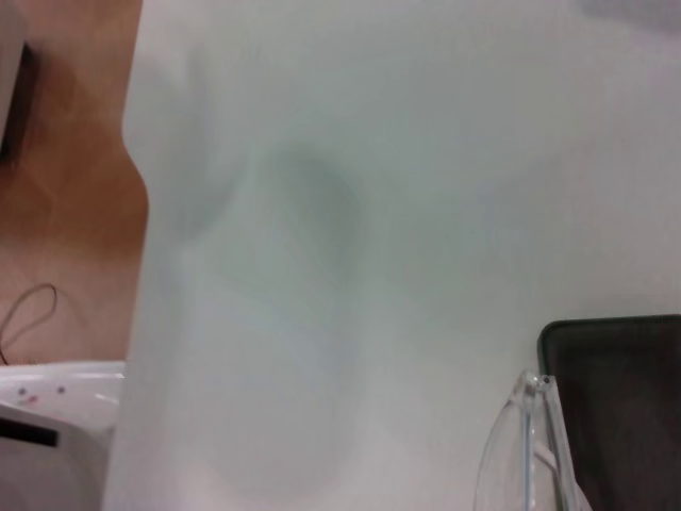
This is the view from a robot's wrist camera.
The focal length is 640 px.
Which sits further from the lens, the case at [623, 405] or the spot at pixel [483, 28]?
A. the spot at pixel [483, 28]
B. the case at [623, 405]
A
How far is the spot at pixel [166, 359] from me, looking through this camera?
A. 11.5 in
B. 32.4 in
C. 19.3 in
A
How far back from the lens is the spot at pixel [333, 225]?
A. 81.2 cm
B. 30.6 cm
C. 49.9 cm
B
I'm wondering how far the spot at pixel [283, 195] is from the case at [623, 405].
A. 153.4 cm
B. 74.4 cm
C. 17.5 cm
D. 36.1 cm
C
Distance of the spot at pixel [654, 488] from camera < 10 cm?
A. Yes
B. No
B
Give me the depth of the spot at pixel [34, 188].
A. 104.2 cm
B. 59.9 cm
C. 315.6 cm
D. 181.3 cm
A
